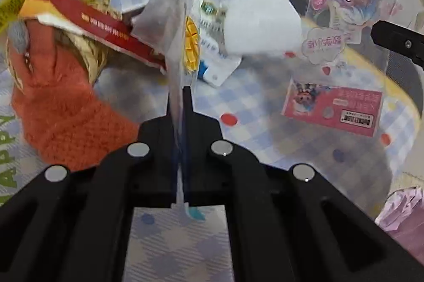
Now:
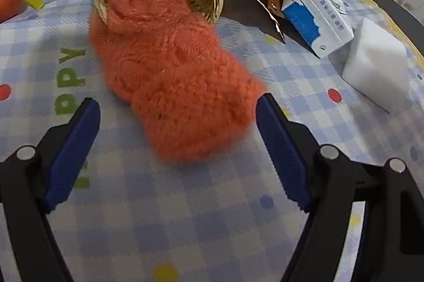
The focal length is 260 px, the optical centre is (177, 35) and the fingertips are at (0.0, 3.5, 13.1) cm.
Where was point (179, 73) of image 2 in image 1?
[65, 124]
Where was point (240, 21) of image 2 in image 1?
[137, 70]
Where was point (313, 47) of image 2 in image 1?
[206, 79]
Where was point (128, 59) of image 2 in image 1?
[33, 119]
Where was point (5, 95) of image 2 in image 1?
out of view
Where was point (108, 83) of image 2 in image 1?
[25, 138]
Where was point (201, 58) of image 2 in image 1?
[81, 111]
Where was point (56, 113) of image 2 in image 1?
out of view
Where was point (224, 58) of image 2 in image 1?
[97, 108]
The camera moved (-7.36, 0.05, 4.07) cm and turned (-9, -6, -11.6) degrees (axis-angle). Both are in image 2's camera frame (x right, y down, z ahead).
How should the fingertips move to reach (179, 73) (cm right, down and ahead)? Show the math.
Match in image 1: (65, 124)
Lens distortion: too large to triangulate
Depth by eye: about 14.7 cm
Right of the camera = (x - centre x) * depth / focal length = (179 - 177) * 14.7 / 260 = 0.1 cm
Down from the camera = (y - centre y) * depth / focal length = (73 - 35) * 14.7 / 260 = 2.1 cm
From the fingertips = (right, down, depth) - fingertips = (0.1, 2.1, 14.7) - (0.0, 3.5, 13.1) = (0.1, -1.4, 1.6) cm
Would the fingertips close on that exact spot? no
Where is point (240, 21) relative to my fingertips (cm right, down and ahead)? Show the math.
Match in image 1: (137, 70)
Lens distortion: small
Corrected for the turn = (137, 70) rotated by (9, 6, 11.6) degrees = (163, 23)
Shift in x = 163 - 240 = -77 px
Pixels from centre = 163 - 177 = -14 px
Depth = (focal length * move right - pixels from centre * move ahead) / shift = (260 * (-7.36) - (-14) * 4.07) / (-77) = (-1913.6 - (-56.98)) / (-77) = -1856.62 / (-77) = 24.1 cm
Right of the camera: about 6.0 cm
Down from the camera: about -1.3 cm
From the fingertips = (right, down, depth) - fingertips = (6.0, -1.3, 24.1) - (0.0, 3.5, 13.1) = (6.0, -4.8, 11.0) cm
Would the fingertips close on that exact spot? no
